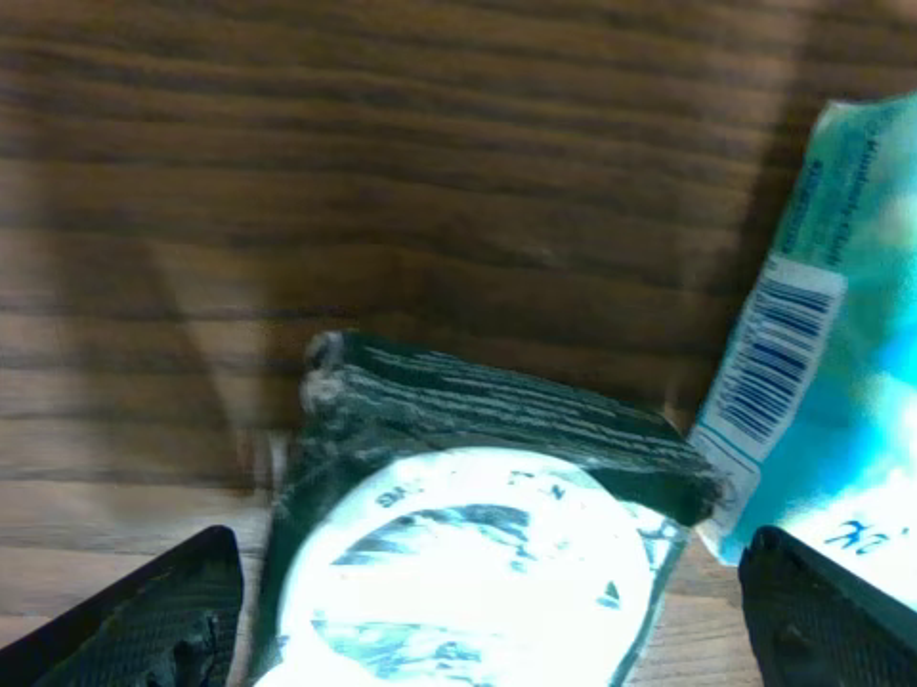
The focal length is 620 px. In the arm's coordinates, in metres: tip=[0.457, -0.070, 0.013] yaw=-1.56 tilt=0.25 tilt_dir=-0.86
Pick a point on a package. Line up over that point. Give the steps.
Package: at (495, 495)
Where the gripper would land: (479, 563)
Offset right in the image ~ 0.001 m
Offset up in the image ~ 0.015 m
Image right, in the arm's axes = (cos(yaw), sin(yaw)) = (cos(-1.56), sin(-1.56)) = (0.011, -1.000)
Image up, in the arm's axes = (-sin(yaw), cos(yaw)) = (1.000, 0.011)
Move = offset right * image right + offset up * image up = 0.001 * (0.011, -1.000) + 0.015 * (1.000, 0.011) = (0.015, -0.001) m
Goal = tip + move = (0.457, -0.070) + (0.015, -0.001) = (0.472, -0.071) m
Length of the move = sqrt(0.015**2 + (-0.001)**2) = 0.015 m
Already lined up (within 0.02 m)? 0.015 < 0.02, so yes
